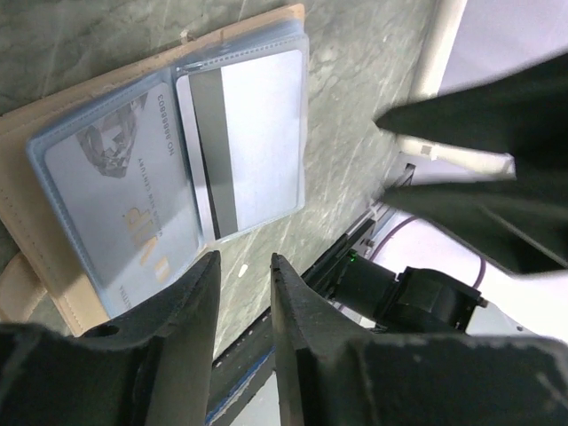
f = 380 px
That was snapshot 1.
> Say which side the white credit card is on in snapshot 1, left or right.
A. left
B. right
A
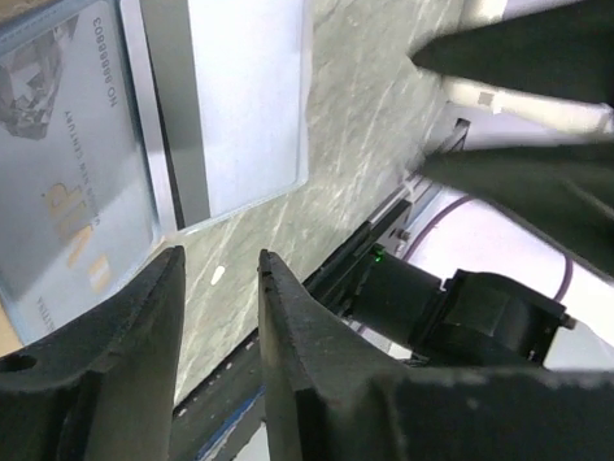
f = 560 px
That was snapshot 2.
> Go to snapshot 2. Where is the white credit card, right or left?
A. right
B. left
B
